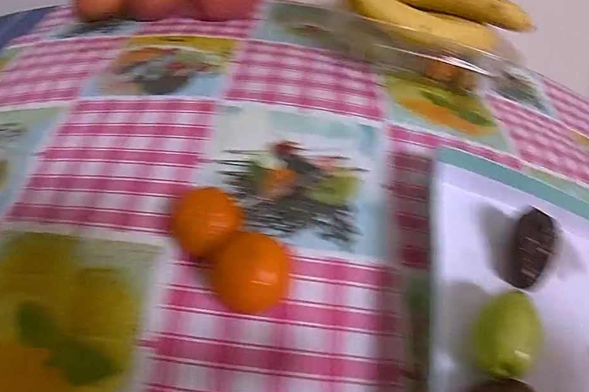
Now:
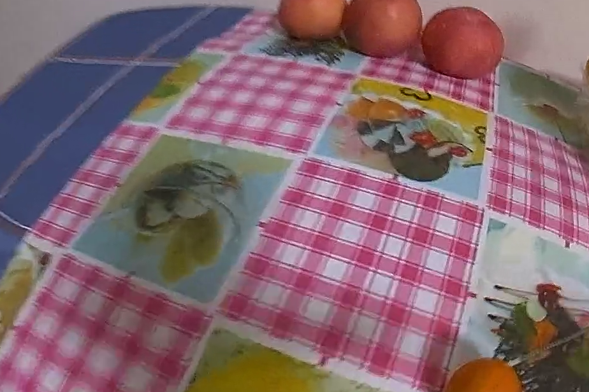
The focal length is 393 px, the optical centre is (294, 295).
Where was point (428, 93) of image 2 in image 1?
[188, 36]
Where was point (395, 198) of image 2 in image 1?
[143, 110]
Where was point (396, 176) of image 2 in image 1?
[145, 96]
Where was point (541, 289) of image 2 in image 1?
[276, 146]
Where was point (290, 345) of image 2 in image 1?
[55, 227]
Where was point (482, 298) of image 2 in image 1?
[216, 162]
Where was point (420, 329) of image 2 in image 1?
[158, 193]
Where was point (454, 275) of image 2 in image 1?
[190, 151]
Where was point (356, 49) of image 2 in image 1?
[135, 19]
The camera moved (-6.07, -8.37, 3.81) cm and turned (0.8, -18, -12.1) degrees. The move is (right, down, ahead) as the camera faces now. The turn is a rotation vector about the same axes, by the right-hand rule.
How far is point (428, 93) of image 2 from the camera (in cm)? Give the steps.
Same point in image 1: (188, 36)
Lens distortion: too large to triangulate
Depth by eye ≈ 28.4 cm
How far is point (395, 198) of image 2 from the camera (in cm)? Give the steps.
Same point in image 1: (143, 110)
Lens distortion: too large to triangulate
Depth by eye ≈ 23.0 cm
